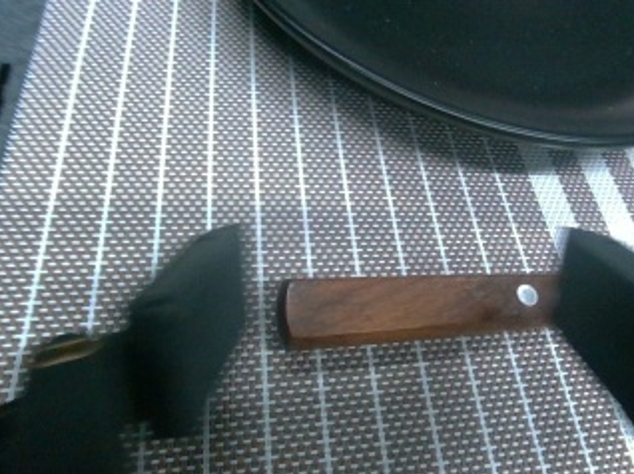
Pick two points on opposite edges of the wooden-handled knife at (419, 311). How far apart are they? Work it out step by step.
Real size ≈ 1.4 cm
Edge pixels: (418, 277), (420, 337)
Apparent size = √((420 − 418)² + (337 − 277)²) = 60 px
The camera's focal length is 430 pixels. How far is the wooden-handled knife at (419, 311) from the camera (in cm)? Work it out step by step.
Depth = focal length × real size / apparent size = 430 × 1.4 / 60 = 10.0 cm
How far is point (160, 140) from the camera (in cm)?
12.3
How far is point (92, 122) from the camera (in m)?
0.12
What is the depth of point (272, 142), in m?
0.13
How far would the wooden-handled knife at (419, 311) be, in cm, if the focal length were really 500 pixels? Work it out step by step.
Depth = focal length × real size / apparent size = 500 × 1.4 / 60 = 11.7 cm
